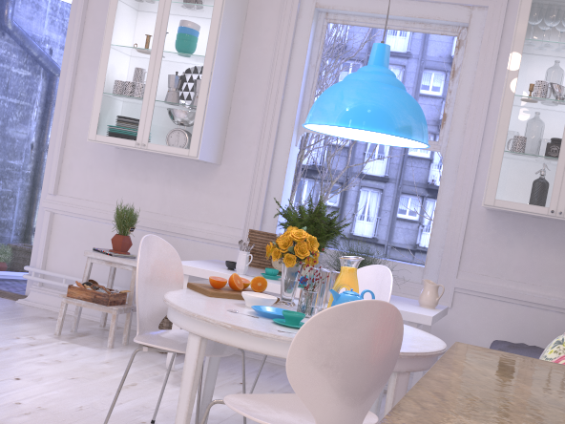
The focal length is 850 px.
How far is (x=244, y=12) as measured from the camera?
5755 millimetres

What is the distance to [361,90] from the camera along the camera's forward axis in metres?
3.52

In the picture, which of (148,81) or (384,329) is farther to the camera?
(148,81)

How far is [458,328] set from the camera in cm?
528

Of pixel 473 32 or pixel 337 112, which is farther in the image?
pixel 473 32

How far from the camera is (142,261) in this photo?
11.2 ft

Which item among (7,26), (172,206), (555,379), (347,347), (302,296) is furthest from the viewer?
(7,26)

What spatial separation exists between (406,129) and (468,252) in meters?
1.99

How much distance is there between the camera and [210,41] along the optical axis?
543 cm

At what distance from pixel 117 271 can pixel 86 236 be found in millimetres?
357

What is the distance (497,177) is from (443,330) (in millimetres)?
1071

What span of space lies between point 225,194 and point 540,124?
212cm

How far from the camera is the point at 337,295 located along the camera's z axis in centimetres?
333

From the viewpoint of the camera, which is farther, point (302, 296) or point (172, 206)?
point (172, 206)

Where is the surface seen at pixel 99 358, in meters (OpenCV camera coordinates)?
(-1.05, 0.84, 4.82)

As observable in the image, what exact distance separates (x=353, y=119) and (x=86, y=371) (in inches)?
81.0

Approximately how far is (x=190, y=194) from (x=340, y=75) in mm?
1303

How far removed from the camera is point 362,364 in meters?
2.43

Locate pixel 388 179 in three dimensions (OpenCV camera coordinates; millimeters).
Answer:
(1107, -341, 8830)

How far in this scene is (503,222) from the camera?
5.23 meters

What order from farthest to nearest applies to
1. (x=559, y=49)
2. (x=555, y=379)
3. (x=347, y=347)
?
(x=559, y=49), (x=347, y=347), (x=555, y=379)

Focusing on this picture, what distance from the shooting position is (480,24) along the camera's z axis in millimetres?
5351

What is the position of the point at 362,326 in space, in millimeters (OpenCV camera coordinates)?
(227, 326, 2406)
